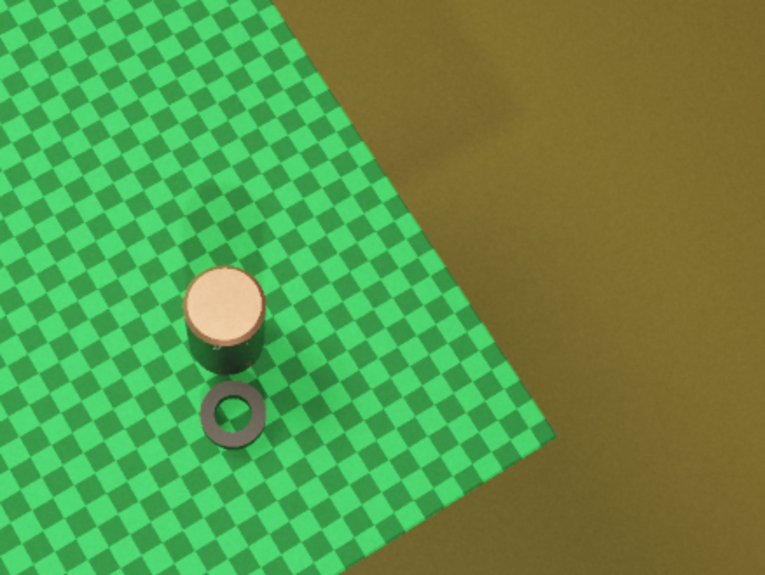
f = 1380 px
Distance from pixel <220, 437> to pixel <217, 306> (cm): 13 centimeters
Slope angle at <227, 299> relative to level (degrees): 0°
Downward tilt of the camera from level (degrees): 74°
